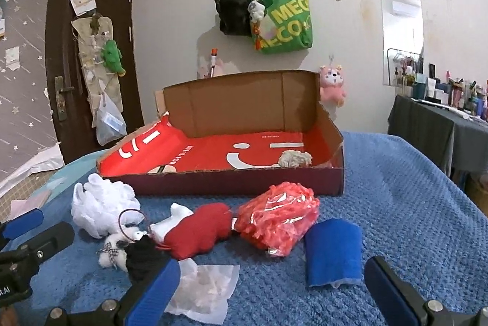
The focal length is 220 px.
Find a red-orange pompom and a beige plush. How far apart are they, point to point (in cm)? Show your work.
Red-orange pompom: at (278, 216), depth: about 17.2 cm
Beige plush: at (295, 158), depth: about 29.5 cm
Gap in the image plane: about 6.9 cm
Depth gap = 29.5 - 17.2 = 12.3 cm
Distance = sqrt(gap in the image plane^2 + depth gap^2) = sqrt(6.9^2 + 12.3^2) = 14.1 cm
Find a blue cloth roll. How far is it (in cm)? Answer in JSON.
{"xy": [333, 251], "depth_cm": 17.2}
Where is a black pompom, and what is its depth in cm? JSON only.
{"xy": [145, 258], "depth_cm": 15.7}
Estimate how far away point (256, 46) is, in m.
1.026
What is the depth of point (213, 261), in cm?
18.7
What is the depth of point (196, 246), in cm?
18.5
